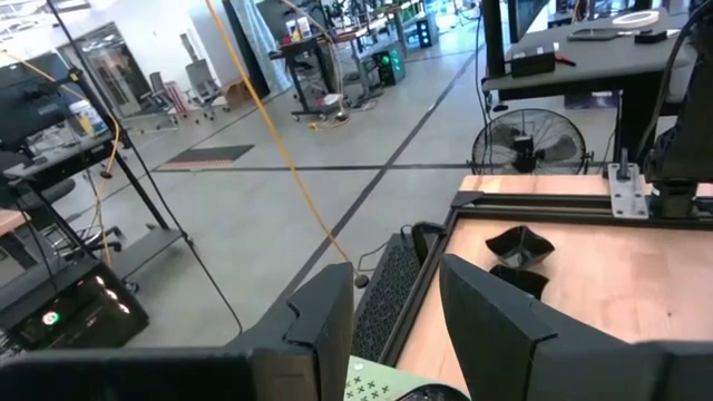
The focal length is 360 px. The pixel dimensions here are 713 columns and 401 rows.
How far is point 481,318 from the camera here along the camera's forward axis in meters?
0.077

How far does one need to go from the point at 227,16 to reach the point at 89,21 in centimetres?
194.1

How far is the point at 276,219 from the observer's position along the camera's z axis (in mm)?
2769

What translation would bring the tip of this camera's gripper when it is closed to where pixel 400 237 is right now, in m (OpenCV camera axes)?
(0.127, 0.093, 1.098)

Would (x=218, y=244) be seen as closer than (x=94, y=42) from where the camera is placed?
Yes

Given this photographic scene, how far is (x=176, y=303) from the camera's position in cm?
223.0

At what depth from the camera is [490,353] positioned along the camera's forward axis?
7.3 cm

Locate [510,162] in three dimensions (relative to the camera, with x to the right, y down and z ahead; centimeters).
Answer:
(78.5, -21.8, 186.4)

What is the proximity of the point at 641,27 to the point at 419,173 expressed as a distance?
5.857 ft

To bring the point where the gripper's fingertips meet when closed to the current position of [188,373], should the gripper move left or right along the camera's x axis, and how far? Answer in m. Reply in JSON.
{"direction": "left", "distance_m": 0.027}

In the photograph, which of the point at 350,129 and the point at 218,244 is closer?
the point at 218,244

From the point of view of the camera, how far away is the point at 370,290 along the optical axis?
1.041 metres

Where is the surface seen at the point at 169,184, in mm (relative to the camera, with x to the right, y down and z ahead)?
(-2172, -228, 4115)

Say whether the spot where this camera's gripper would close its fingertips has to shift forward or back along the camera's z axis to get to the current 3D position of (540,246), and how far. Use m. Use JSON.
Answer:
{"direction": "forward", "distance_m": 0.506}

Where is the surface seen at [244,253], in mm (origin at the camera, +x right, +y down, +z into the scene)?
(-796, 341, 2498)

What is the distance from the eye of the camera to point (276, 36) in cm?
424.4

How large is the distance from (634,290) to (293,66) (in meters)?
4.764

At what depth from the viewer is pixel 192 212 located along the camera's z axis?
330.7 cm

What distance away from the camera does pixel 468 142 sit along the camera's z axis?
299.7 centimetres

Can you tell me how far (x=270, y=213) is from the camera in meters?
2.885

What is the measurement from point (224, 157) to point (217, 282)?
96.29 inches

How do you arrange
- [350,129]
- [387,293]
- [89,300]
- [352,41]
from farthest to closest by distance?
[352,41], [350,129], [89,300], [387,293]

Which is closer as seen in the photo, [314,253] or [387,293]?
[387,293]

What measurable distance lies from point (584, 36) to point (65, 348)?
2639 mm

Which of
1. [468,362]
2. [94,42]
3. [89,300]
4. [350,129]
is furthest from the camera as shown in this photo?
[94,42]

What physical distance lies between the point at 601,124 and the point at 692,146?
8.243ft

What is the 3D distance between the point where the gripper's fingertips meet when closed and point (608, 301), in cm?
55.8
